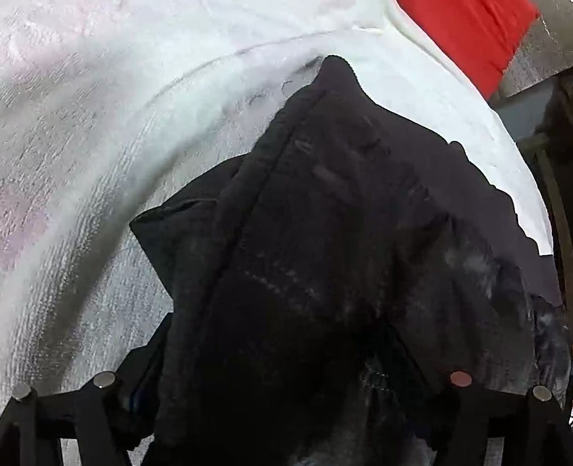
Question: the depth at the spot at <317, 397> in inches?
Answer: Roughly 3.7 in.

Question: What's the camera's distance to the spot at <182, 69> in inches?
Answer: Roughly 6.1 in.

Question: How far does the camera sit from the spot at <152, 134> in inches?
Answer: Roughly 5.3 in.

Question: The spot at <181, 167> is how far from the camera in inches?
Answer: Roughly 5.5 in.

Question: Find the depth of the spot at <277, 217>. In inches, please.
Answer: Roughly 4.2 in.

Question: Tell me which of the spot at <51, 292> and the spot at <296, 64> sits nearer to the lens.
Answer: The spot at <51, 292>.

